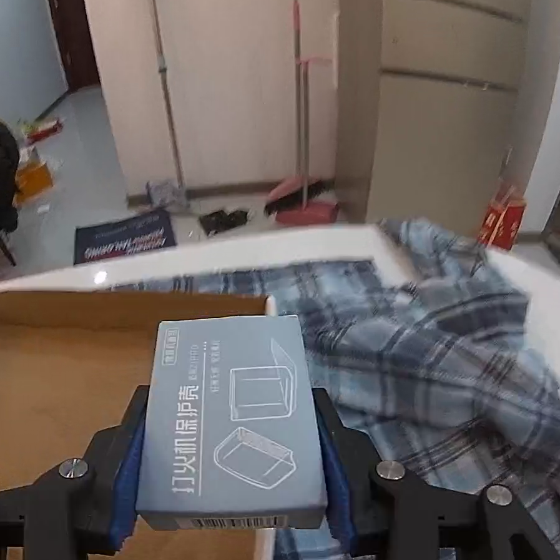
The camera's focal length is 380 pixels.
depth from camera, the plaid shirt at (427,366) vs the grey box at (230,457): farther
Compared with the grey box at (230,457), the plaid shirt at (427,366) sits to the right in the photo.
